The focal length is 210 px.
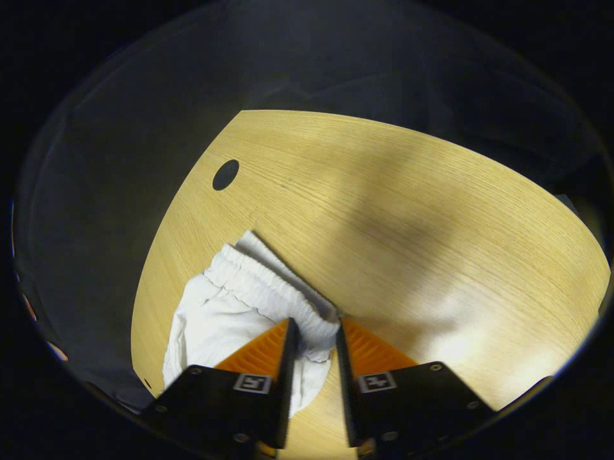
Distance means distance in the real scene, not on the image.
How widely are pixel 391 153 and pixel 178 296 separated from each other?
35.3 cm

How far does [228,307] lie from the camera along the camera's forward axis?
0.173m

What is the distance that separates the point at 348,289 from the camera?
14.6 centimetres

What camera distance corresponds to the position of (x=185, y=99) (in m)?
0.258

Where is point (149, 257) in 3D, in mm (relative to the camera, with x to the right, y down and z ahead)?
(-366, 68, 367)

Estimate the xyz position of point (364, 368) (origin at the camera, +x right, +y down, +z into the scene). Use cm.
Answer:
(2.6, 7.1, 7.0)

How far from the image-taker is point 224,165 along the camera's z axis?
11.89 inches

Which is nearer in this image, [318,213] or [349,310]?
[349,310]

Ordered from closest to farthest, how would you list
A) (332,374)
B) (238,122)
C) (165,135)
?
(332,374)
(165,135)
(238,122)

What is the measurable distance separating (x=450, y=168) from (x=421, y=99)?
1.462 feet

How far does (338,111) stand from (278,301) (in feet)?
1.562

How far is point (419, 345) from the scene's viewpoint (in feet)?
0.347

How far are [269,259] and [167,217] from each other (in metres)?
0.326

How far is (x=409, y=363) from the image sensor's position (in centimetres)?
6.9

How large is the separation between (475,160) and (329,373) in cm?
23.7

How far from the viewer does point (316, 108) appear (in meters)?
0.400

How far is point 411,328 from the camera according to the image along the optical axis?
0.114 meters

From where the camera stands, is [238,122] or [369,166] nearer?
[369,166]

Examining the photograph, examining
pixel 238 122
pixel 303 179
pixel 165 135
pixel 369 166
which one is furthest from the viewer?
pixel 238 122

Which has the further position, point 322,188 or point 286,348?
point 322,188

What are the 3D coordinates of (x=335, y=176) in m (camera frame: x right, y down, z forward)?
(0.027, -0.059, 0.188)

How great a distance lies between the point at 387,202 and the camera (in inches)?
6.07

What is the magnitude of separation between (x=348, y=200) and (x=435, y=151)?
0.099m
